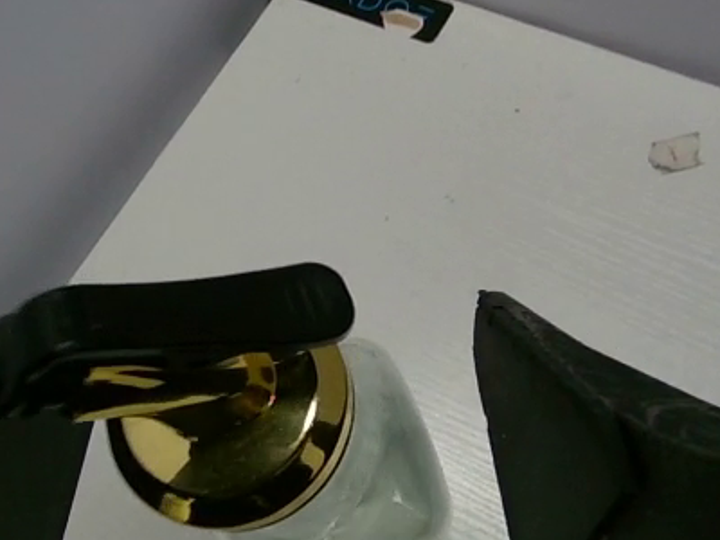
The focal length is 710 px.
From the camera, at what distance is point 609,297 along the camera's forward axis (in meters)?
0.363

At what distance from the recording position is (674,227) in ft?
1.223

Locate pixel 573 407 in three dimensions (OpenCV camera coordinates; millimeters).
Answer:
(27, 17, 93)

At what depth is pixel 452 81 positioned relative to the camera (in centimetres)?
42.1

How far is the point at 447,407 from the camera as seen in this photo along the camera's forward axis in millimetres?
352

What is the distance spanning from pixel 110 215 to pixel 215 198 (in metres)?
0.084

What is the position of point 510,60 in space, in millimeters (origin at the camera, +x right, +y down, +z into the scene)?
(90, -126, 422)

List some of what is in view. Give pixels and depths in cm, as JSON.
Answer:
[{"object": "polished gold spout", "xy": [229, 438], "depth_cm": 9.8}]

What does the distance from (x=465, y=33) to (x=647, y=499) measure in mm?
399

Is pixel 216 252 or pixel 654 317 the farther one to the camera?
pixel 216 252

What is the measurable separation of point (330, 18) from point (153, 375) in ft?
1.355

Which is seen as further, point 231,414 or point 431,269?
point 431,269

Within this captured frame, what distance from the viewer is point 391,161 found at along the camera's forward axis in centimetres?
40.6

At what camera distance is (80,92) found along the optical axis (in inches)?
15.52

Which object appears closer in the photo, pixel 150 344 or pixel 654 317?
pixel 150 344

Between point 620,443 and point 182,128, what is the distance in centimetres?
39.3

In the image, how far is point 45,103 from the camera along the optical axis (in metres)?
0.376

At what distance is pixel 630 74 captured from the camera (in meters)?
0.409
